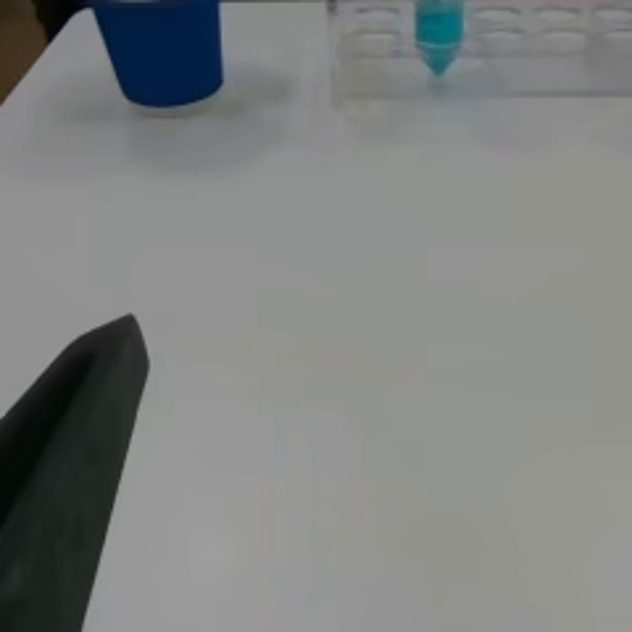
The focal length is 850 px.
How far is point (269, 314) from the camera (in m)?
0.354
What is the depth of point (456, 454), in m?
0.299
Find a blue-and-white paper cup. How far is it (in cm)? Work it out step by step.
Location: (159, 27)
Edges: (96, 12), (217, 8)
Size in pixels = √((217 − 96)² + (12 − 8)²) = 121 px
Real size ≈ 6.2 cm
Distance from the camera = focal length × real size / size in pixels = 850 × 6.2 / 121 = 43.6 cm
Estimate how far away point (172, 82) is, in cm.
46.9
